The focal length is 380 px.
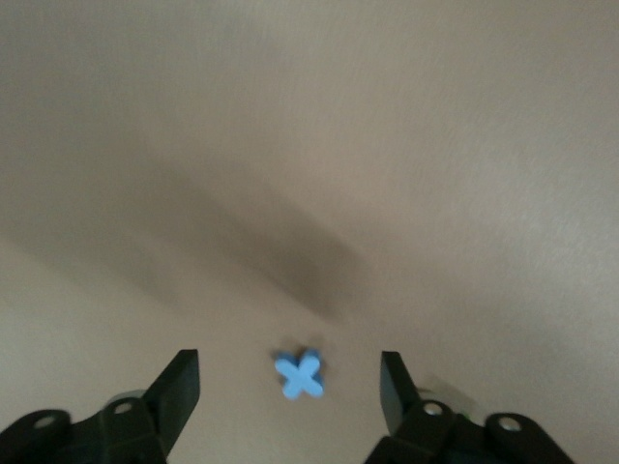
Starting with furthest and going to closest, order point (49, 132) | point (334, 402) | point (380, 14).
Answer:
point (334, 402) > point (49, 132) > point (380, 14)

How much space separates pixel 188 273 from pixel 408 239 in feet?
0.376

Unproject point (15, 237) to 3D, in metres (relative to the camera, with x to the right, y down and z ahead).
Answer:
(-0.161, 0.001, 0.201)

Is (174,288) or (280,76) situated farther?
(174,288)

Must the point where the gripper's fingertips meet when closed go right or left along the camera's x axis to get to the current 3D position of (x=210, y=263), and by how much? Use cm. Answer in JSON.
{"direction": "left", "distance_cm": 4.3}

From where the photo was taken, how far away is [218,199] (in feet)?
0.606

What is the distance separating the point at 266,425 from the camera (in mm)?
220

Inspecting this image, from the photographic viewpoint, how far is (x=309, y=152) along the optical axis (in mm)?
174

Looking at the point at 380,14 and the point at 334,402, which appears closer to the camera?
the point at 380,14

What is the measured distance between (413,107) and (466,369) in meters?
0.137

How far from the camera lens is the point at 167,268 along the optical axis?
198 millimetres

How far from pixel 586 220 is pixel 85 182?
0.243 meters

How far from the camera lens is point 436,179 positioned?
0.566ft

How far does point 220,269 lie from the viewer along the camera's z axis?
19.5cm

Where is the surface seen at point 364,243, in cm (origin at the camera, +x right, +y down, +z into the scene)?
(2.5, 0.3, 18.4)

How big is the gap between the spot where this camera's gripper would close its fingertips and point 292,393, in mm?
47

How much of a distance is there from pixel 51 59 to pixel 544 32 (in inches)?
8.56

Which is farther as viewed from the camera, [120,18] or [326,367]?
[326,367]

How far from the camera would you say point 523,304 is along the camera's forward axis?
0.185 meters

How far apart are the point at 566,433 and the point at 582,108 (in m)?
0.170

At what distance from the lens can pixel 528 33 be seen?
15.3 centimetres

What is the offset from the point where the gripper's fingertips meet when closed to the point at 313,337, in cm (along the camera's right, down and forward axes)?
(1.1, -0.8, 3.7)

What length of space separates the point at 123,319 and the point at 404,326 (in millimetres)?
155

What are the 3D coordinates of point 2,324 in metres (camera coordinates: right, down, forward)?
(-0.182, 0.052, 0.218)

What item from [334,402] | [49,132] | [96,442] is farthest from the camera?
[334,402]

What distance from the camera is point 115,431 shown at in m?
0.097

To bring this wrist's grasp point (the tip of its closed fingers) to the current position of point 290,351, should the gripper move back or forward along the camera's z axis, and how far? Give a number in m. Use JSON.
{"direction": "forward", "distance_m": 0.040}
